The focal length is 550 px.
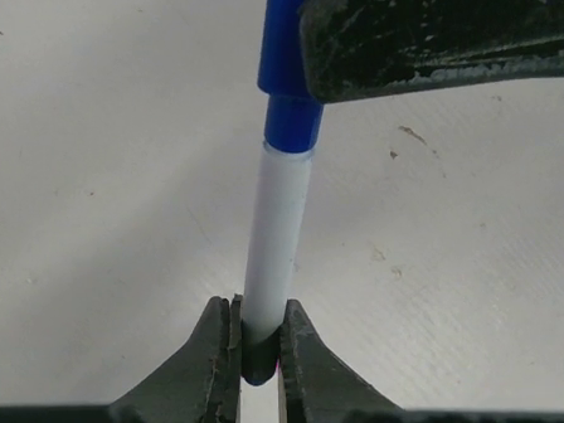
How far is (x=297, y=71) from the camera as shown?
7.8 cm

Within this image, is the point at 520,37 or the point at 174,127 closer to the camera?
the point at 520,37

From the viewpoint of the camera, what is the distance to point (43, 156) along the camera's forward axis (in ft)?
0.824

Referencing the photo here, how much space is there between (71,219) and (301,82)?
0.198m

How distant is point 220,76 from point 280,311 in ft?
0.604

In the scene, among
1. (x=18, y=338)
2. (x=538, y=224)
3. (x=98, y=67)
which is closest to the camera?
(x=18, y=338)

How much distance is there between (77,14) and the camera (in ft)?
0.877

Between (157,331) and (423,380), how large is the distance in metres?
0.132

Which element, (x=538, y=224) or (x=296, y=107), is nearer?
(x=296, y=107)

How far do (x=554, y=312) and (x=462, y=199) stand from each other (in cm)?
7.8

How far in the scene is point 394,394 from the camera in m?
0.263

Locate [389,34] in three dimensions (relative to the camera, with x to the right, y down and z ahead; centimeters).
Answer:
(1.4, -2.2, 7.1)

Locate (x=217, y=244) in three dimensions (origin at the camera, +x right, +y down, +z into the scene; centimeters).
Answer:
(-3.1, 1.6, 26.0)

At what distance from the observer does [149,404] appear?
7.4 cm

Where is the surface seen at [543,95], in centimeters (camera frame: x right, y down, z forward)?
(14.6, -6.5, 31.2)

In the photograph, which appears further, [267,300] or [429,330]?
[429,330]

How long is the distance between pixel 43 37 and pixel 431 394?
0.839 feet

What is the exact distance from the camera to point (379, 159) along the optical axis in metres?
0.285

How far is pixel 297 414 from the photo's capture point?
2.79 inches

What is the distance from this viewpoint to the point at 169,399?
7.7 cm

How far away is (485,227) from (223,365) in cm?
22.8

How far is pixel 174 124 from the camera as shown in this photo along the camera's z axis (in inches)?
10.50

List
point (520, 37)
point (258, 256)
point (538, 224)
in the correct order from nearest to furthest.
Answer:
point (520, 37) < point (258, 256) < point (538, 224)
